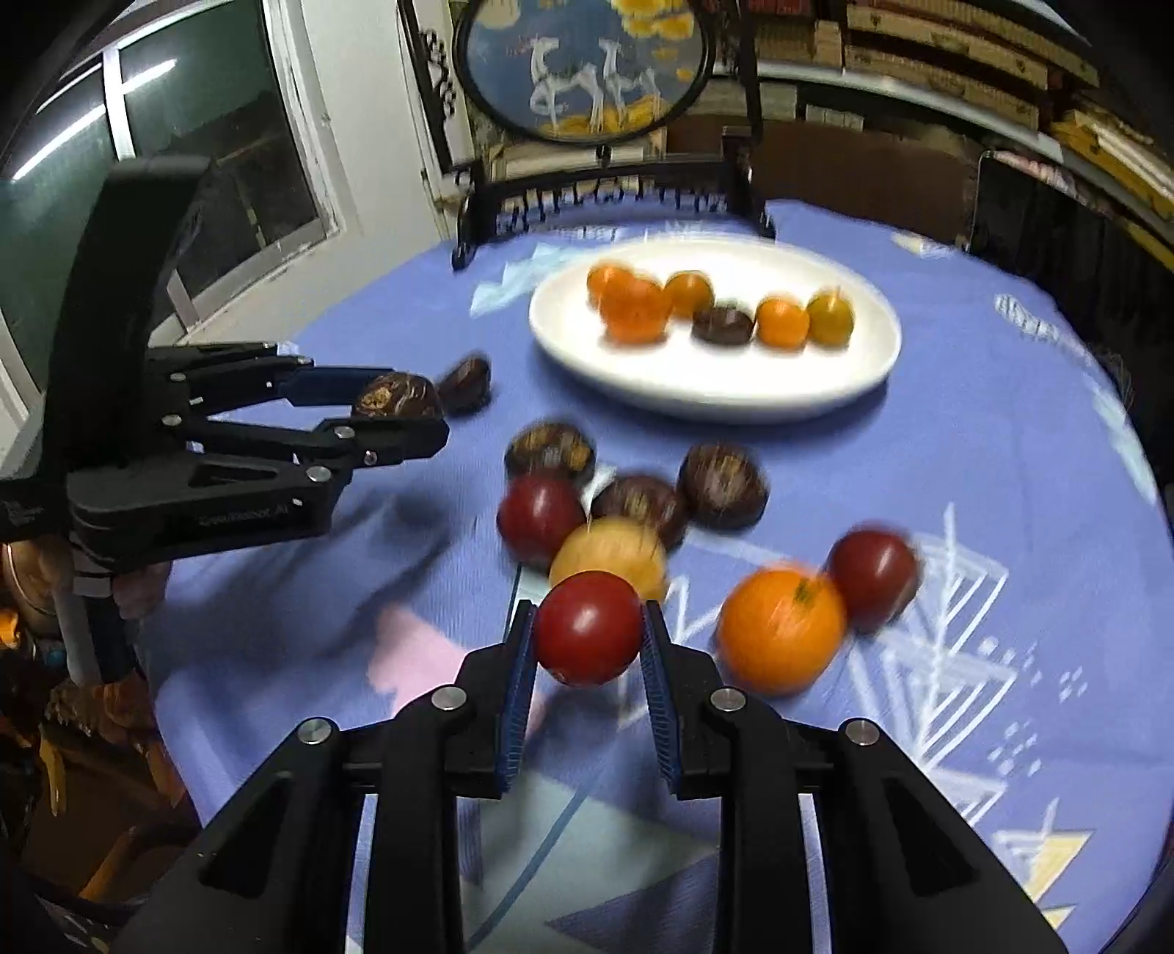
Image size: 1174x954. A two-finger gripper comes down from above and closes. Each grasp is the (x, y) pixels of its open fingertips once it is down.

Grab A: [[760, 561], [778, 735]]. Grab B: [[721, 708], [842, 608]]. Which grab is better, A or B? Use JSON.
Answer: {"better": "A", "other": "blocked"}

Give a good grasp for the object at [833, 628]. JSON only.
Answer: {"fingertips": [[698, 598], [849, 682]]}

